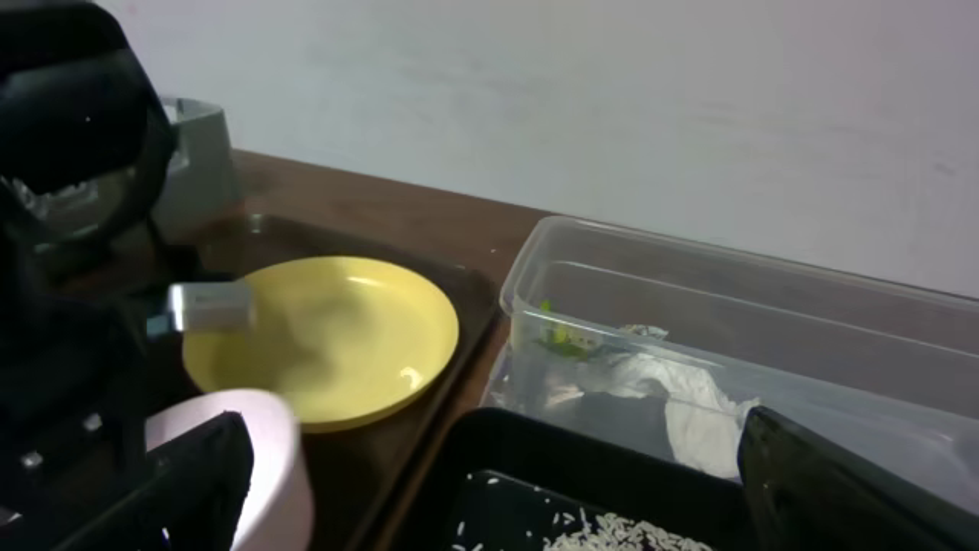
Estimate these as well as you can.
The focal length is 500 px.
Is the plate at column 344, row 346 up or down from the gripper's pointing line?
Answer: Down.
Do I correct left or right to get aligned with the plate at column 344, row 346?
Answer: Left.
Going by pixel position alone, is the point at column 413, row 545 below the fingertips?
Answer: Yep.
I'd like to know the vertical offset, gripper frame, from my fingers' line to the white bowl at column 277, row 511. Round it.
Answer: Down by 10 centimetres.
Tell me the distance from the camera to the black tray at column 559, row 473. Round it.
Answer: 27 centimetres.
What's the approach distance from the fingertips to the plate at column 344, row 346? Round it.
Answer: 23 centimetres.
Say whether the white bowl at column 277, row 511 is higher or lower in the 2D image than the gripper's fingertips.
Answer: Lower.
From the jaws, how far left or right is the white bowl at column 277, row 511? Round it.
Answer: Left by 8 centimetres.
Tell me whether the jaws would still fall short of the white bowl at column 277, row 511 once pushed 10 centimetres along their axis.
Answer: Nope.
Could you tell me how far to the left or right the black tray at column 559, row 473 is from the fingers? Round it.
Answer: Right by 4 centimetres.
